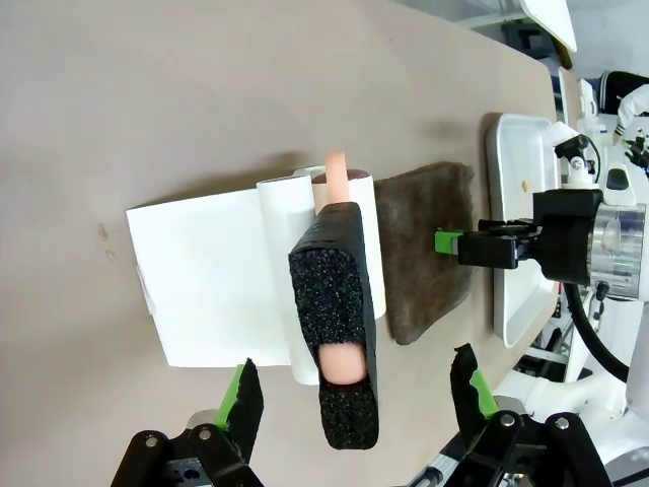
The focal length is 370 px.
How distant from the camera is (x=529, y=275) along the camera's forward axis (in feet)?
2.066

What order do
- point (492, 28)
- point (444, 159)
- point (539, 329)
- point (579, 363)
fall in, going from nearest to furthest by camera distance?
point (444, 159)
point (539, 329)
point (579, 363)
point (492, 28)

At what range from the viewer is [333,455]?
1.086 feet

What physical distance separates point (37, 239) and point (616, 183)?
1.469 ft

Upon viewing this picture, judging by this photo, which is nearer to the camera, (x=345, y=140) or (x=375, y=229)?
(x=375, y=229)

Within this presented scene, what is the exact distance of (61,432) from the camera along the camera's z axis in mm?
170

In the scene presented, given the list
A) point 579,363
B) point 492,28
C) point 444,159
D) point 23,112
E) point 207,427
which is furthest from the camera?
point 492,28

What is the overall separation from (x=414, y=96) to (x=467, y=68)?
0.146 meters

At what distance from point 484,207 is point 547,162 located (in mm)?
291

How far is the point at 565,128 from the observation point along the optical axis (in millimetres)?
273

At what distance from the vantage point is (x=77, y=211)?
6.91 inches

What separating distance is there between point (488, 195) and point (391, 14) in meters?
0.279

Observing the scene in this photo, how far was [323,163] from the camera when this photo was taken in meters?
0.287

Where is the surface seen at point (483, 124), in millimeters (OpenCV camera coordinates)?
(220, -173, 458)

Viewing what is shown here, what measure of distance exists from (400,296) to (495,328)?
0.270 m

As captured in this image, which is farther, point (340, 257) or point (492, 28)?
point (492, 28)

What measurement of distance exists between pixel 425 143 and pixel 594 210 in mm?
188

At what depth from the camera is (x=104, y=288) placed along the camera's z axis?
190 mm

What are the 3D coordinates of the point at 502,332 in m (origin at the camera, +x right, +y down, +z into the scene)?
(0.270, 0.126, 0.505)

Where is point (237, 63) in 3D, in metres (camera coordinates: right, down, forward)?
(-0.060, -0.129, 0.229)

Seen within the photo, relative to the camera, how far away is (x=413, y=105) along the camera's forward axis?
35.4 centimetres

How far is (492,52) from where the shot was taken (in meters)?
0.478
